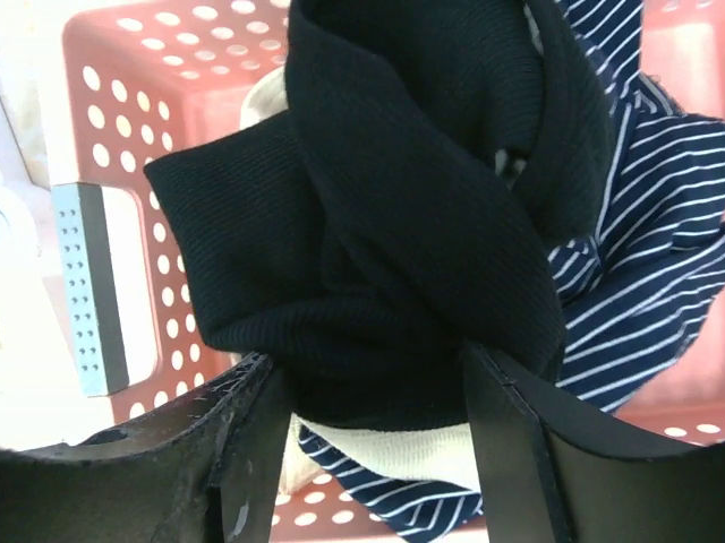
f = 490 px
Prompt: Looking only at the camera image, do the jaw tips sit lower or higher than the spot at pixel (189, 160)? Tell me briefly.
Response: The jaw tips are lower in the camera image.

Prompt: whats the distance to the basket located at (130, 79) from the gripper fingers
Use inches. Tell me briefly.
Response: Approximately 6.3 inches.

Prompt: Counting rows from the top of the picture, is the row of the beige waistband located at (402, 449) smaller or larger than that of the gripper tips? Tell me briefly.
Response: The row number is larger for the beige waistband located at (402, 449).

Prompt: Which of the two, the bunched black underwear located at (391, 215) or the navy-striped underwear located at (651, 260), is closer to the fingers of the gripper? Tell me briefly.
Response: Looks like the bunched black underwear.

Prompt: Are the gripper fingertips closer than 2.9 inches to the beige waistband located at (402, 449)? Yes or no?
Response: yes

